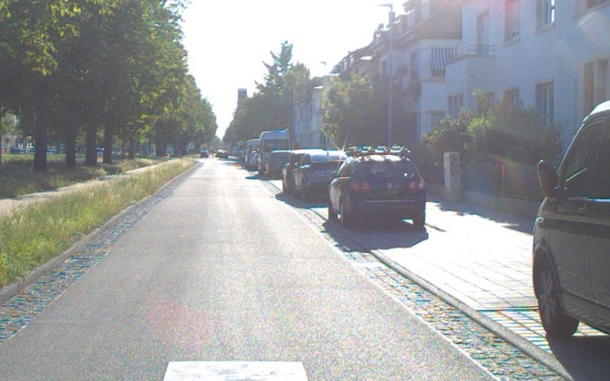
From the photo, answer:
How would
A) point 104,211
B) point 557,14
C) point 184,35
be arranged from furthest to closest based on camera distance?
point 184,35 > point 557,14 > point 104,211

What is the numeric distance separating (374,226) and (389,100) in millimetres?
31466

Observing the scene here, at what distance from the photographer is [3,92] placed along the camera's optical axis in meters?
40.3

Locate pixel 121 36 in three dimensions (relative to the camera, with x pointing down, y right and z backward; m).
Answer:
(-6.99, -8.72, -51.17)

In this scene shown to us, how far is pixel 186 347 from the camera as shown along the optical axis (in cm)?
880

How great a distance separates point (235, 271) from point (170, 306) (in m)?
3.29

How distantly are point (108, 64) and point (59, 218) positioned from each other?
111 ft

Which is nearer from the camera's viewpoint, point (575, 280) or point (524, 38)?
point (575, 280)

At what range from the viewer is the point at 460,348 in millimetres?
9023

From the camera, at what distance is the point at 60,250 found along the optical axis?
53.7 feet

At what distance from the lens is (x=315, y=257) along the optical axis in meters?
17.0

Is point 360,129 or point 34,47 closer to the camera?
point 34,47

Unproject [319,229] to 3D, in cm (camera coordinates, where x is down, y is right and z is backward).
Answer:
(77, 30, -2260)

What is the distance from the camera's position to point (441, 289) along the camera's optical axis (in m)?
13.2

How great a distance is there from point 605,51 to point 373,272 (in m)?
12.8

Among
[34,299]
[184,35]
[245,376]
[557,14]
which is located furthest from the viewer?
[184,35]

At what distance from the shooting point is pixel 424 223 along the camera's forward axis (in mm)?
23393

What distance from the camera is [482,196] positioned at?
29.3 meters

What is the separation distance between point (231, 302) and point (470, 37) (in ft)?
111

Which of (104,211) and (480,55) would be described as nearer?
(104,211)

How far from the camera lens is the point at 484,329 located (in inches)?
406

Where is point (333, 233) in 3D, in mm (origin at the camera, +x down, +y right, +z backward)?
(818, 578, -21870)

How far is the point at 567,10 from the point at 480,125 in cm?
446
